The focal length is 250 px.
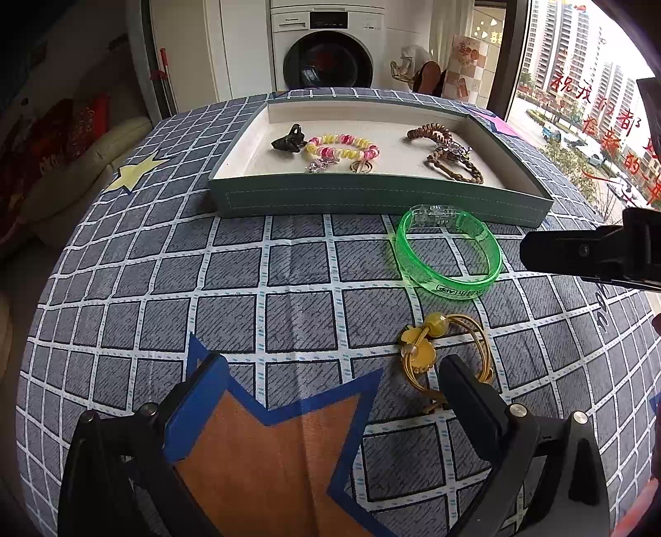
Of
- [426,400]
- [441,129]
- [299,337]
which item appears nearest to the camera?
[426,400]

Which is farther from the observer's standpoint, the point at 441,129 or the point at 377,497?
the point at 441,129

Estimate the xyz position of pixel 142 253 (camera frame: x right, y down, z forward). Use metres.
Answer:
(-0.155, -0.024, 0.164)

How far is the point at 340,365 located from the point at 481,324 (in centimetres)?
8.7

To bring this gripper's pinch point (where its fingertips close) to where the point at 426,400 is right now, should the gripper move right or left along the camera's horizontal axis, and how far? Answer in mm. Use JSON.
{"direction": "right", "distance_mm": 46}

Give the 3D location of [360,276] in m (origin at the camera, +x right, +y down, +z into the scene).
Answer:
(0.016, -0.004, 0.151)

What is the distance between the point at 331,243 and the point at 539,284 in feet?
0.529

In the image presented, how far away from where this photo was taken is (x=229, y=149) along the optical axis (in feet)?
0.613

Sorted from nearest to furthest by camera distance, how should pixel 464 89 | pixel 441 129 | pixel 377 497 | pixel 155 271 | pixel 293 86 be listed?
pixel 377 497, pixel 155 271, pixel 441 129, pixel 464 89, pixel 293 86

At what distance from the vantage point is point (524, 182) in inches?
7.61

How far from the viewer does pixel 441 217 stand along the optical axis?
0.560 feet

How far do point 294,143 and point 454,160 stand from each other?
17.0cm

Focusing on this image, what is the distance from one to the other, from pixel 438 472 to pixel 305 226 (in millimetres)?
171

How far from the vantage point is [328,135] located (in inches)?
9.44

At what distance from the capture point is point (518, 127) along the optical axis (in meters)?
1.076

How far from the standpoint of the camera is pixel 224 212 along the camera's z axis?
0.580 ft

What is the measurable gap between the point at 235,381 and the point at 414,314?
10.2 cm

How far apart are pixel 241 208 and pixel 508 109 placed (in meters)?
1.388

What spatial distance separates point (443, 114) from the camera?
27.9 cm

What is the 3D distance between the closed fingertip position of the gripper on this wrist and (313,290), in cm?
3.5

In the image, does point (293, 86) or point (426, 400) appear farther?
point (293, 86)

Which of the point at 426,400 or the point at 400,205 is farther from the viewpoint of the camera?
the point at 400,205

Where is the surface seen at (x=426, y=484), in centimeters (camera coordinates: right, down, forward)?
(4.3, 9.4, 8.5)

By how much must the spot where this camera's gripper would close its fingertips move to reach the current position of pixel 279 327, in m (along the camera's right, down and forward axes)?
(-0.029, -0.011, 0.002)

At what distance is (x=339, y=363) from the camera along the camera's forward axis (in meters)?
0.122

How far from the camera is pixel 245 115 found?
0.336 metres

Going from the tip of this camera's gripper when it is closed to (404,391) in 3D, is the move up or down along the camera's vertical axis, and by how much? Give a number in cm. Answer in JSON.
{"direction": "down", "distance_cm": 1.8}
